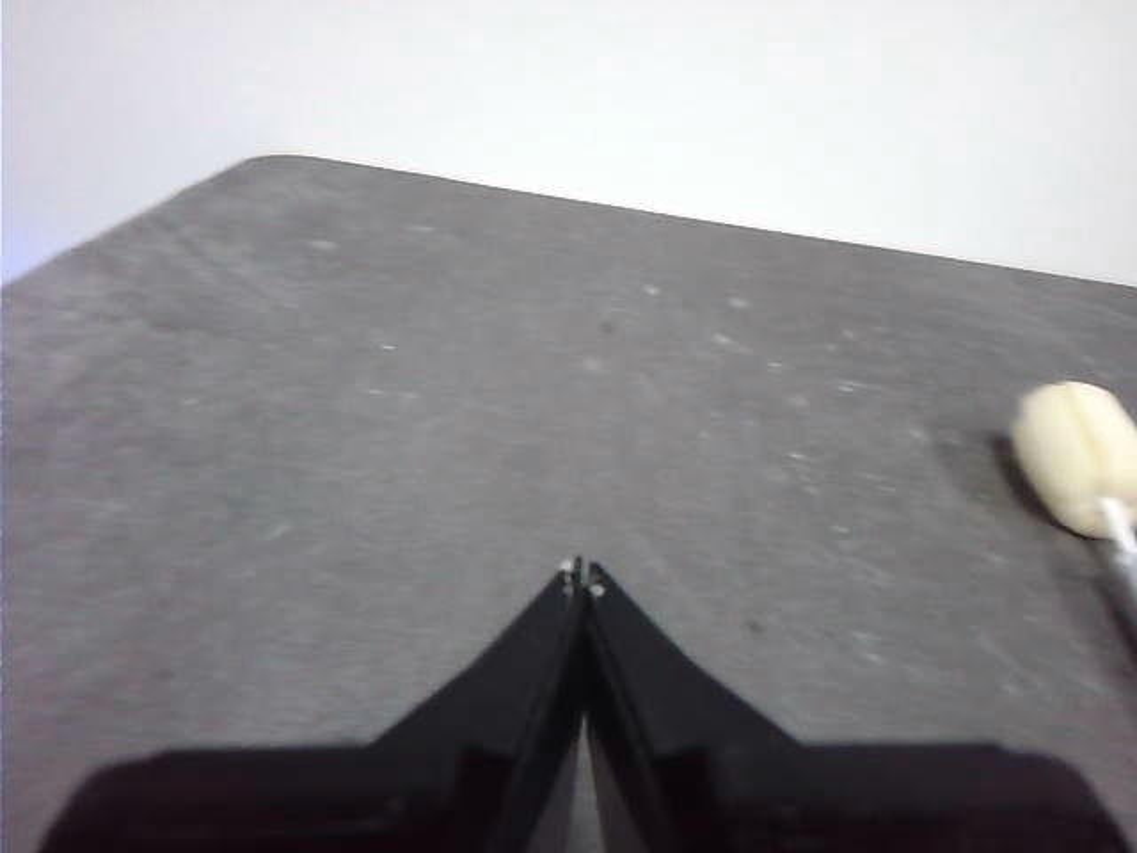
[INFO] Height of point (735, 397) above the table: 0 centimeters.
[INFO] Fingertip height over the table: 13 centimeters.
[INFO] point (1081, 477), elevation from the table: 4 centimeters.
